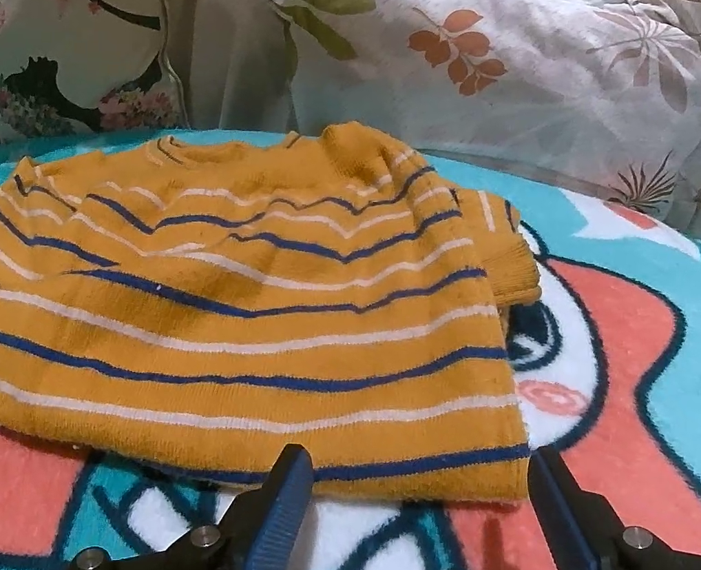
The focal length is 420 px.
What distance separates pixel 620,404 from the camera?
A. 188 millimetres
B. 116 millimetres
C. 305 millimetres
A
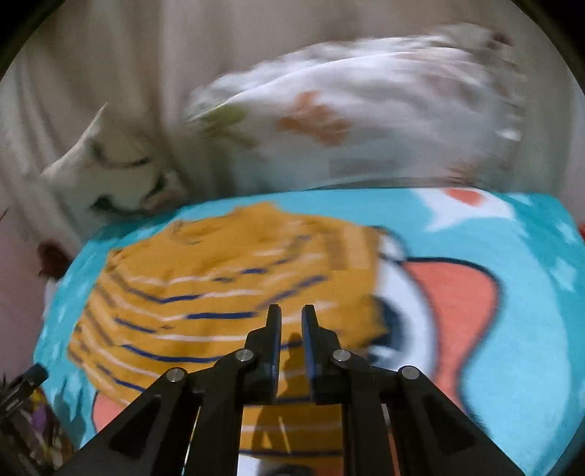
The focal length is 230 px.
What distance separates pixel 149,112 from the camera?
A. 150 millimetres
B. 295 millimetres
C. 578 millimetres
B
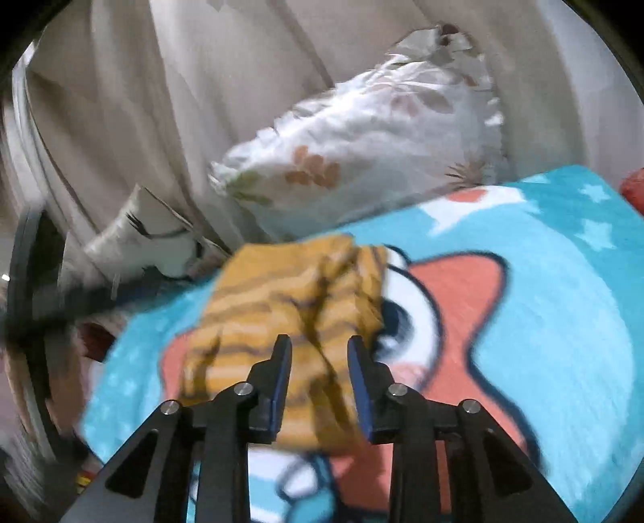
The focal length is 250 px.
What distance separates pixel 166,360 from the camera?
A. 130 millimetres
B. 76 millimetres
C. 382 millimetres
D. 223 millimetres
C
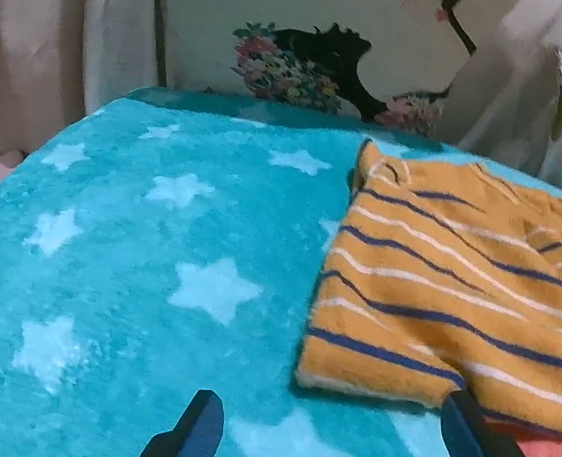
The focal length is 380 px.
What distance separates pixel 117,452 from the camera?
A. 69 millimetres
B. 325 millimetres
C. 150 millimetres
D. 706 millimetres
C
